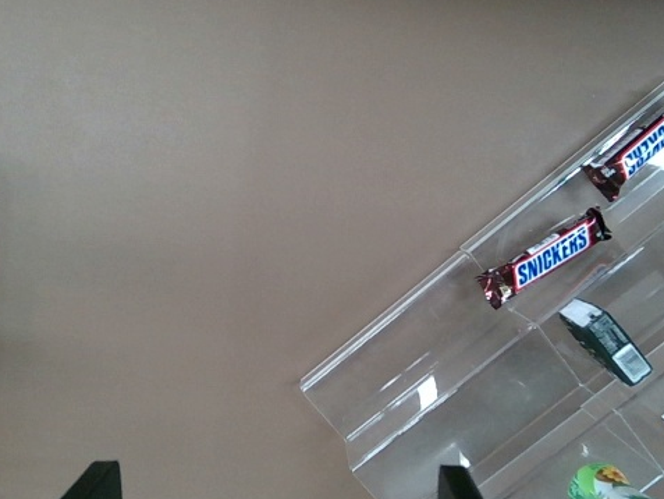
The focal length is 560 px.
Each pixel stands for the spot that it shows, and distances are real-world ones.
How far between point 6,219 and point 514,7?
22.61 inches

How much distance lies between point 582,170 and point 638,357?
202mm

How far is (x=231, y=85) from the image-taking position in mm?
581

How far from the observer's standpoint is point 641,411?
1.928 feet

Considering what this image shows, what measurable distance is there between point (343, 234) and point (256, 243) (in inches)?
3.67

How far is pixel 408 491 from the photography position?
602mm

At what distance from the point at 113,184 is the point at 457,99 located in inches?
14.68

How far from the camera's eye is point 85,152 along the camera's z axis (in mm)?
588

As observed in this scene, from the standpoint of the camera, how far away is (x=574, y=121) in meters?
0.589

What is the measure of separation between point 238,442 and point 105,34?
1.498ft

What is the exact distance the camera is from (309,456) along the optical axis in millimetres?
614

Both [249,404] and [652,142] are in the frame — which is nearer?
[652,142]

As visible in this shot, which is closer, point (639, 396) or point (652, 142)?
point (652, 142)

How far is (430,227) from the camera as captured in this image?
0.597m

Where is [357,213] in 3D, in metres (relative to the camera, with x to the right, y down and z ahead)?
(0.027, -0.038, 0.595)

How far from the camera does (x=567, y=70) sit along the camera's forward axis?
584mm

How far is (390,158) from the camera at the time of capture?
0.589 meters

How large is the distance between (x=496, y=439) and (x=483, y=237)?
8.96 inches

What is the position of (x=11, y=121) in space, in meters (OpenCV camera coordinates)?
(-0.335, -0.133, 0.585)

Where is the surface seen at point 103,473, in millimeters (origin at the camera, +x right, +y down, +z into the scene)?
(-53, 52, 126)
